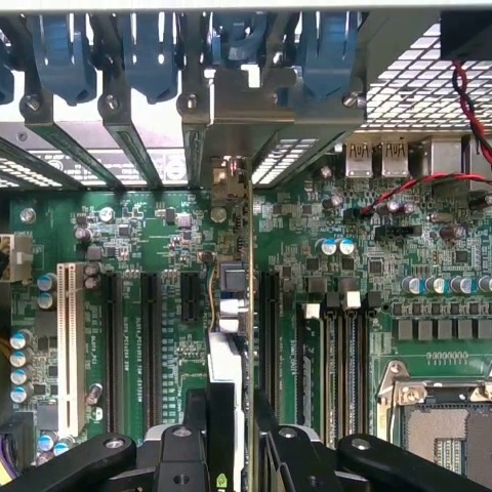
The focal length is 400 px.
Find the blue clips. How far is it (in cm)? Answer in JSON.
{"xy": [63, 52], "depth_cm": 8.8}
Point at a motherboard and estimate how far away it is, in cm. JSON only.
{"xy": [134, 220], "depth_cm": 21.3}
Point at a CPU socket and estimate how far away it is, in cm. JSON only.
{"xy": [447, 431], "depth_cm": 21.0}
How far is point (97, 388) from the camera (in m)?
0.210
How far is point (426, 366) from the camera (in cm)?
21.1
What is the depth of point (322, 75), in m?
0.092
